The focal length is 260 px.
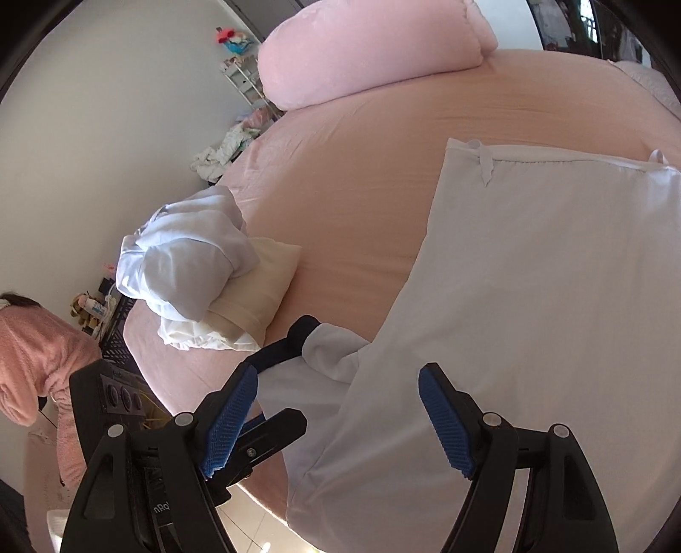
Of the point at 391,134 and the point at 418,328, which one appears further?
the point at 391,134

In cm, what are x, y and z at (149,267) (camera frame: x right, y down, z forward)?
(-16.9, -2.5, 18.5)

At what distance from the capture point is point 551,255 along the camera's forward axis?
0.16m

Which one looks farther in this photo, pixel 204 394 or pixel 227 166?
pixel 227 166

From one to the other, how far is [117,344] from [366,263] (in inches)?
53.81

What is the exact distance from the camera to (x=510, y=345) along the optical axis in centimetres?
14.1

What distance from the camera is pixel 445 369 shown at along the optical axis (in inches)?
5.89

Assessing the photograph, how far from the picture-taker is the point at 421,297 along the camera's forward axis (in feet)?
0.64

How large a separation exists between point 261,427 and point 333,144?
518 millimetres

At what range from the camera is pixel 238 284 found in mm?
231

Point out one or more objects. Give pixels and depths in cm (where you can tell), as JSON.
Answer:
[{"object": "cuff", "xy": [294, 340], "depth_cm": 19.8}, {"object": "pink pillow", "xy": [370, 47]}]

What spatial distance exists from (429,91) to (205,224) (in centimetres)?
58.6

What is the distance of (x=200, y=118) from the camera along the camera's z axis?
1.51 metres

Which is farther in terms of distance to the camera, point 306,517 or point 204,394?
point 204,394

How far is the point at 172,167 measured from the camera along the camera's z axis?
1.45 metres

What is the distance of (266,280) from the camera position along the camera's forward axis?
0.24 metres

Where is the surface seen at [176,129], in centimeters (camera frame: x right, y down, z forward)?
(-123.5, -124.7, 138.5)

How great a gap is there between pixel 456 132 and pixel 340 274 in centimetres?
28.5
